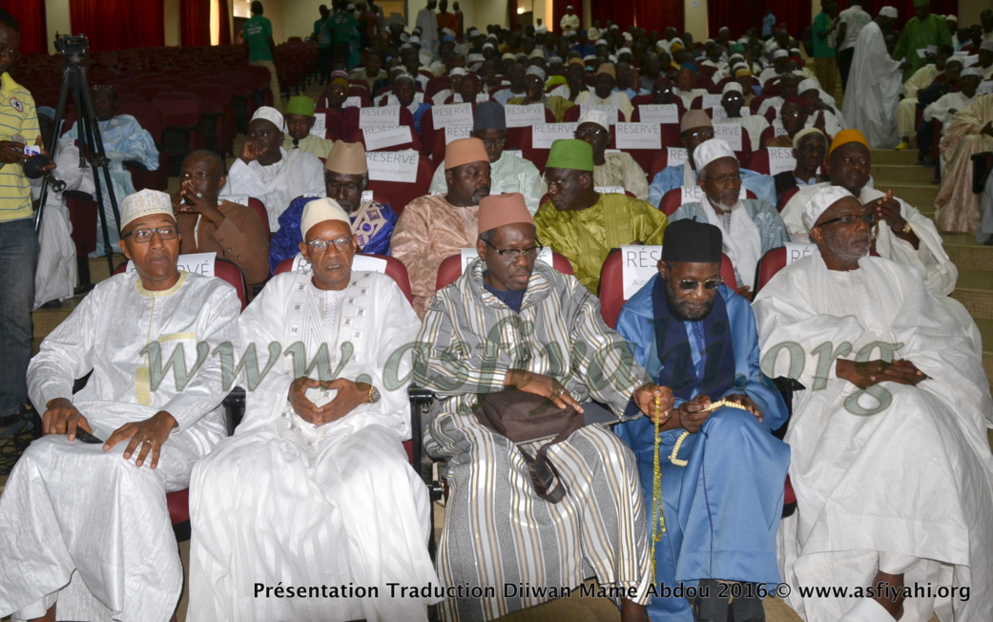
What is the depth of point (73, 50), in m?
4.309
